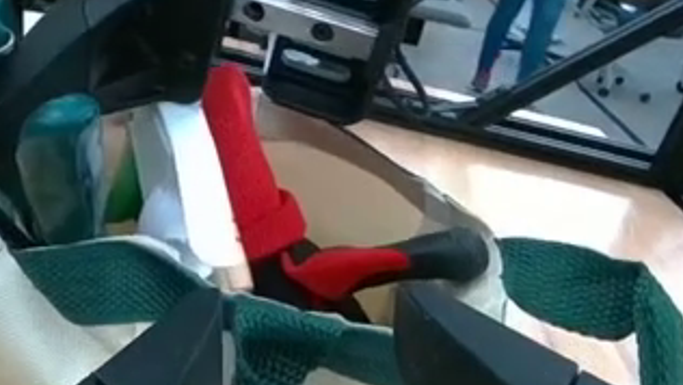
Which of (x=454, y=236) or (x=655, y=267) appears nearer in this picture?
(x=454, y=236)

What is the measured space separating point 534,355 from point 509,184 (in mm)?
610

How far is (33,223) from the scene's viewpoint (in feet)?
0.527

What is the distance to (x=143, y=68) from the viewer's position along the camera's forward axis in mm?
181

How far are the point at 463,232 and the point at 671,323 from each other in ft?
0.192

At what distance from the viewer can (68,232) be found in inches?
6.49

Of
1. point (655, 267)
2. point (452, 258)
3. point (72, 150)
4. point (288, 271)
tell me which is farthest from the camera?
point (655, 267)

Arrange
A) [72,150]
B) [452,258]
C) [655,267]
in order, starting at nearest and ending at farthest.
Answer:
[72,150], [452,258], [655,267]

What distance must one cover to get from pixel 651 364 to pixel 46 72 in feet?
0.559

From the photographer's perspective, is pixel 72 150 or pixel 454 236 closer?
pixel 72 150

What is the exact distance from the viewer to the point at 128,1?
162 millimetres

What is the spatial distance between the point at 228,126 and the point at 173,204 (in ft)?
0.186

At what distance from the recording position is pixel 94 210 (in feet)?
0.558

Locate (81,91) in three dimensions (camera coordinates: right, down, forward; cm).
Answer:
(-6.2, -2.4, 15.9)

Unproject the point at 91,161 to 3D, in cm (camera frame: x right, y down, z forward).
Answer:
(-6.0, -0.8, 16.2)

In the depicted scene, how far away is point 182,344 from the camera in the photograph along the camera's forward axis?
80 mm

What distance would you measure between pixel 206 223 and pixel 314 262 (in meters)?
0.054

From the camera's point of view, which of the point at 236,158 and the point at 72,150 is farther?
the point at 236,158

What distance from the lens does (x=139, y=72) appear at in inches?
7.10

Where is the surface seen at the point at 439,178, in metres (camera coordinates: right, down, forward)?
(0.085, -0.013, 0.647)

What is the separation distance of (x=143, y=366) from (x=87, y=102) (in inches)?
3.92

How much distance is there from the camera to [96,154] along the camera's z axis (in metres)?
0.164

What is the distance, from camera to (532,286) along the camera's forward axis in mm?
215
